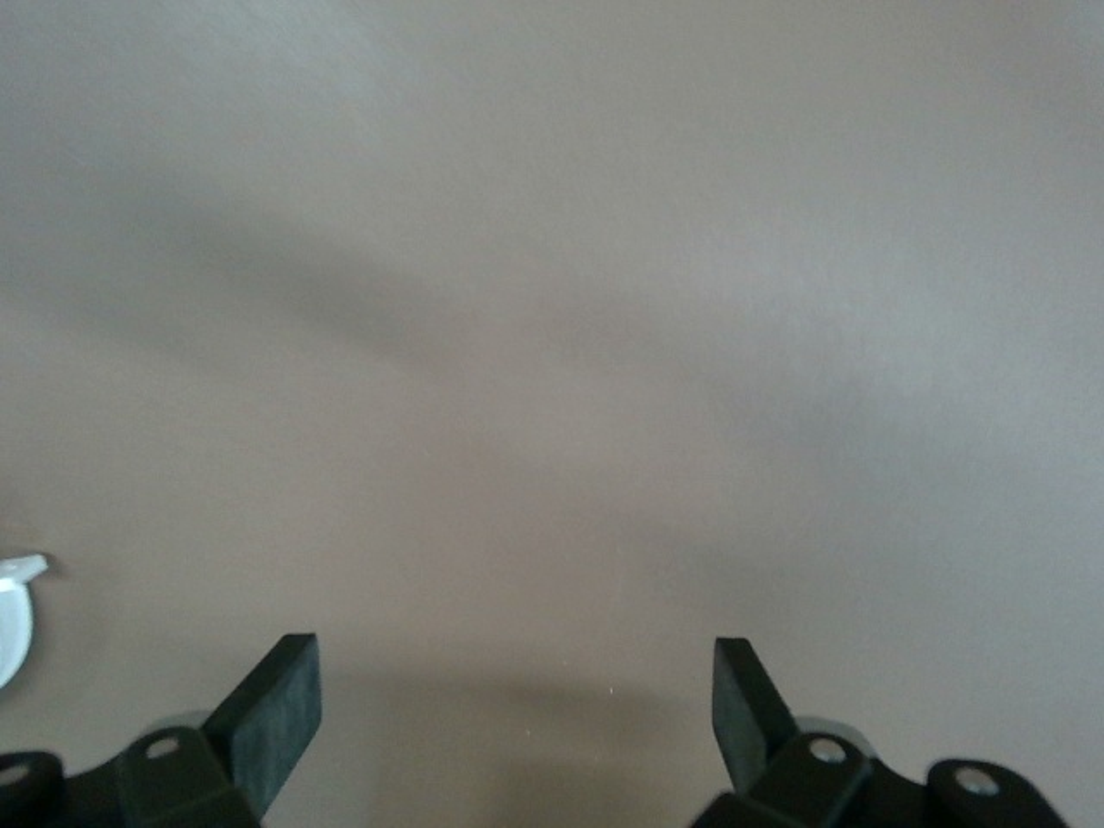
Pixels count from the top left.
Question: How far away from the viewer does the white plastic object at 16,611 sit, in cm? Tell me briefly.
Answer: 36 centimeters from the camera.

